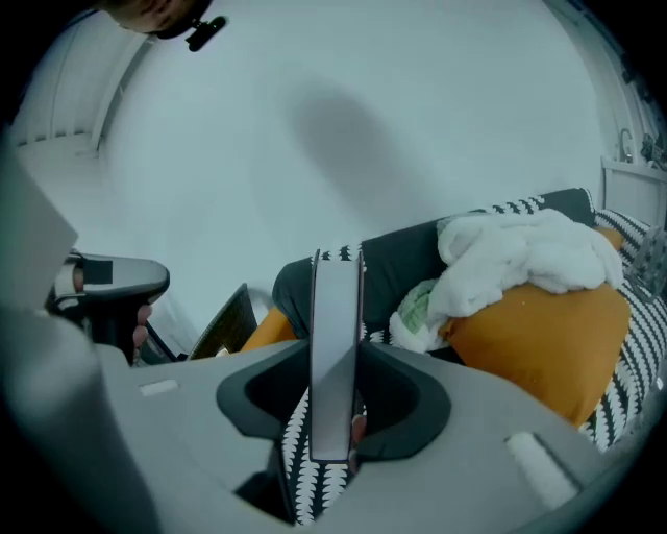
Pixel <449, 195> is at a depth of 40.6 centimetres.
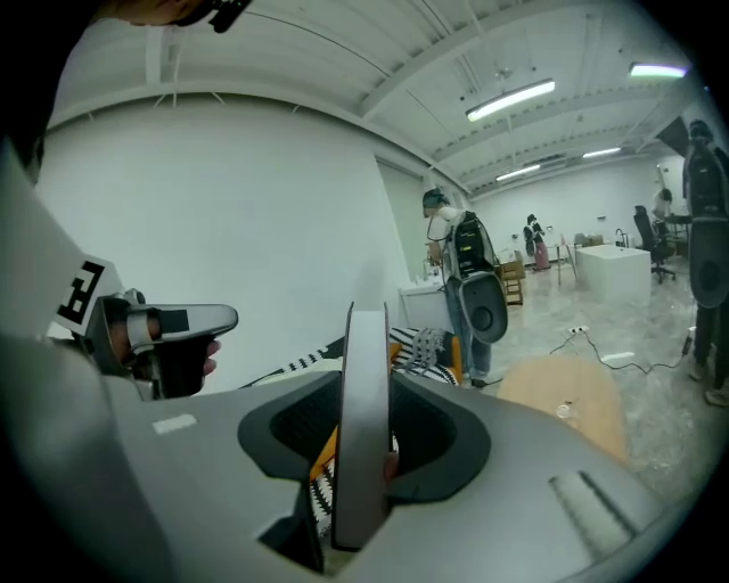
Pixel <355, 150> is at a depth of 154.4 centimetres.
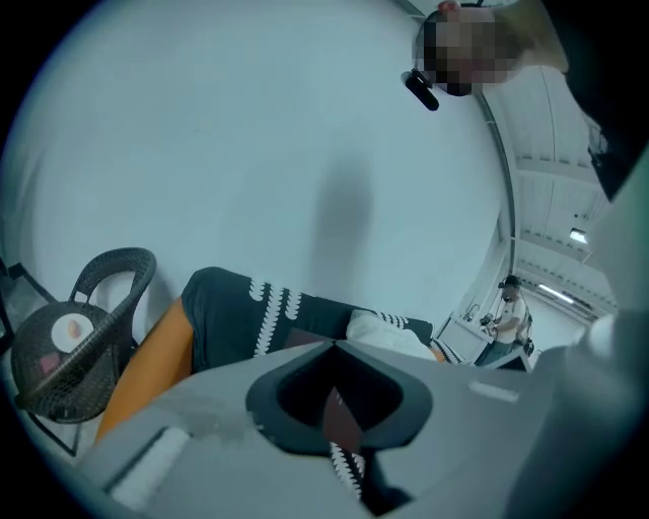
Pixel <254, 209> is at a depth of 42.4 centimetres.
